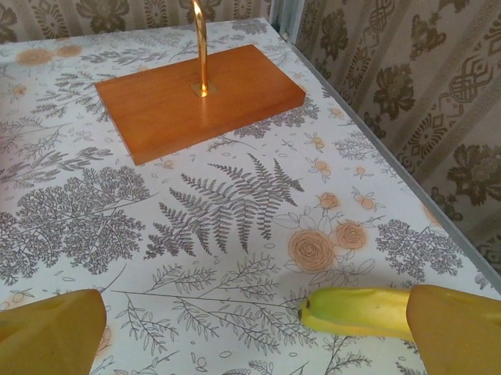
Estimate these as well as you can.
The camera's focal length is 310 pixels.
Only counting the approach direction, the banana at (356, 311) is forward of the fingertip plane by 6.5 cm.
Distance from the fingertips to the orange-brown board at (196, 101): 28.4 cm.
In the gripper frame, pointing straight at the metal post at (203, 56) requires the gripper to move up.
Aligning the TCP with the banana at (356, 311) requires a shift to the right.
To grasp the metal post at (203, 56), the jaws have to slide left.
